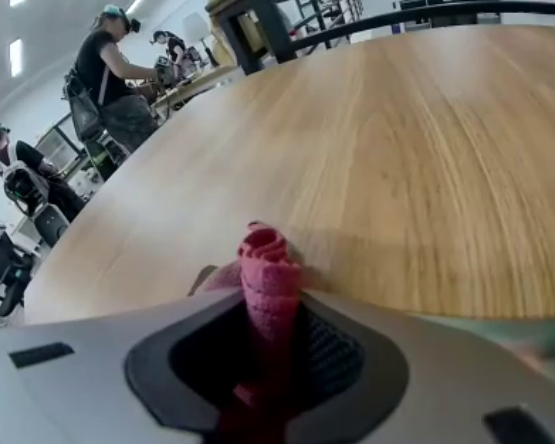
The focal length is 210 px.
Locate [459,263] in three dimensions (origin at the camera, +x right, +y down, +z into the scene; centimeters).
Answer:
(9.9, 2.6, 9.8)

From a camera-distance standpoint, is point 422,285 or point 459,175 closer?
point 422,285

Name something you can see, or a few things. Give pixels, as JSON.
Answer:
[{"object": "cloth", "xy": [268, 258]}]

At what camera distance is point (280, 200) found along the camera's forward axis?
0.592ft

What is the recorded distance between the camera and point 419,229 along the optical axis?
119mm

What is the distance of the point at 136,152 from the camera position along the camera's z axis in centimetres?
51.0

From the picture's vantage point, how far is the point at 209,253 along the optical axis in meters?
0.178

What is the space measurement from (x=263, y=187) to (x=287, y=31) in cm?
61.9

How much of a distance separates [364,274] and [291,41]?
0.703 metres

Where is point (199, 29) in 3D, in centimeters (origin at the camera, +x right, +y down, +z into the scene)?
(-47.1, -112.9, 90.0)

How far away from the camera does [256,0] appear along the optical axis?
40.9cm

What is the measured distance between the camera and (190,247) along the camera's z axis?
7.52 inches

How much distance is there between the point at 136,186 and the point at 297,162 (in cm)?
31.0

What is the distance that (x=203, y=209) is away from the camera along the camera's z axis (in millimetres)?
217

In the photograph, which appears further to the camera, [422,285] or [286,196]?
[286,196]

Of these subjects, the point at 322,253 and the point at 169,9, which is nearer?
the point at 322,253

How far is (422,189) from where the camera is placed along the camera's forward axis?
0.432ft

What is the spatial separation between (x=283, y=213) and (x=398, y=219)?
0.085 metres
